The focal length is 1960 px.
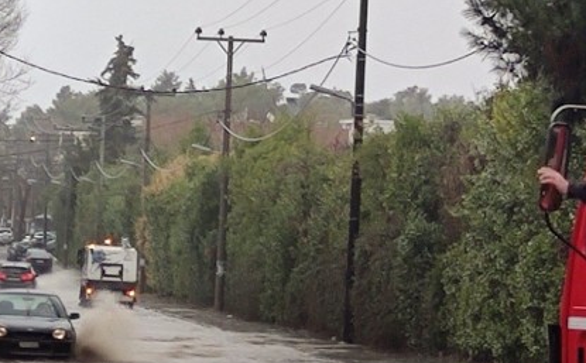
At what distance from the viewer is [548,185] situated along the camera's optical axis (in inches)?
383

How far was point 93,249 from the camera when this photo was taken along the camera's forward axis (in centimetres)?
7637

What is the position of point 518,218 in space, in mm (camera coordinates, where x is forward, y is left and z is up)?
(36119, -4181, -677)

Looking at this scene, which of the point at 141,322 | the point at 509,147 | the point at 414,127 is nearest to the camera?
the point at 509,147

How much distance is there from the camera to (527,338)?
35213 millimetres

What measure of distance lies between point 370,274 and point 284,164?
15.0 meters

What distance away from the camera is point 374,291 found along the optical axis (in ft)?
153

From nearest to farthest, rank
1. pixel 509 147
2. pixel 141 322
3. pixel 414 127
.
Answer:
pixel 509 147 < pixel 414 127 < pixel 141 322

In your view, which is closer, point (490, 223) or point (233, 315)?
point (490, 223)

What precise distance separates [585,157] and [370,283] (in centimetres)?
1702

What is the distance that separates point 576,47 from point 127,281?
180ft

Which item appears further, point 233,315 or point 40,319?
point 233,315

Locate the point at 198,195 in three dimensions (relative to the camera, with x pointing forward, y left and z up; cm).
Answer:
(7931, 382, -57)

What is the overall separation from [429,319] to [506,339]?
5.99 metres

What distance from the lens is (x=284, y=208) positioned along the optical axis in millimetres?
58915

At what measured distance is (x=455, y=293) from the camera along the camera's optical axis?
41.0m

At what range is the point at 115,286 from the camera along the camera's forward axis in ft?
246

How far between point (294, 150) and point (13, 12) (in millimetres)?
10258

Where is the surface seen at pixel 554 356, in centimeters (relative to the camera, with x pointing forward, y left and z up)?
(1063, -143, -96)

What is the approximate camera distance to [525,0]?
2110 cm

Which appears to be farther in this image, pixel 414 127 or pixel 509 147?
pixel 414 127

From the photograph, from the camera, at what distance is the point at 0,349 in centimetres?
3670

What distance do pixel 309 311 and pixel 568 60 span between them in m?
33.4
